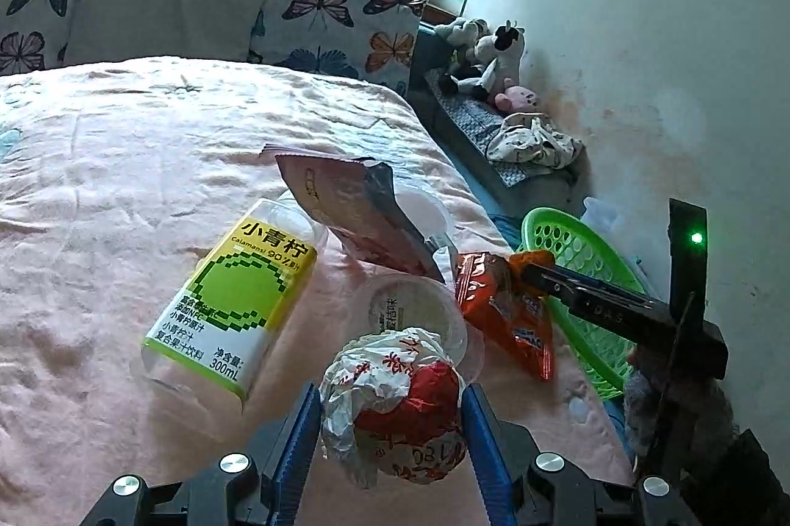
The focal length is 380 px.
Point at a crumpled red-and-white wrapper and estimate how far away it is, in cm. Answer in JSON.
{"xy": [395, 395], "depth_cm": 10.9}
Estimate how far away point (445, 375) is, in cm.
11.6
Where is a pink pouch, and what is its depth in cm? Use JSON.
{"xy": [352, 213], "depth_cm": 17.2}
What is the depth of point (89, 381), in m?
0.15
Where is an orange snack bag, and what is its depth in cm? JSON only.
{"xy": [504, 310], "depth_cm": 26.9}
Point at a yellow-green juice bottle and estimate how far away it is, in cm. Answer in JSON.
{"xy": [233, 298], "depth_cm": 16.7}
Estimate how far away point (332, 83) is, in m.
0.50
